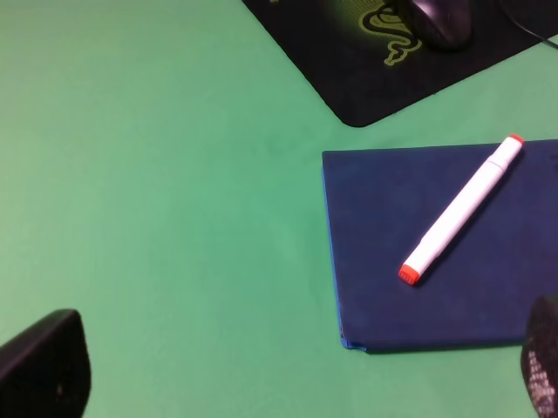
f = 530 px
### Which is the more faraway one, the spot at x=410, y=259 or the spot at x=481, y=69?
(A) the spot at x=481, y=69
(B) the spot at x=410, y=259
(A) the spot at x=481, y=69

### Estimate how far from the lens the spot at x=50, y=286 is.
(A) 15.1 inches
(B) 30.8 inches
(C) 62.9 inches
(A) 15.1 inches

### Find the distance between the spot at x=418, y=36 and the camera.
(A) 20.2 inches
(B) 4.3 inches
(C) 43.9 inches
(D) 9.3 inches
(A) 20.2 inches

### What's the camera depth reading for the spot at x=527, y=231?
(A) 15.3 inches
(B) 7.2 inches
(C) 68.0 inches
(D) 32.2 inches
(A) 15.3 inches

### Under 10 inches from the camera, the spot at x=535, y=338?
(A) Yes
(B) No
(A) Yes

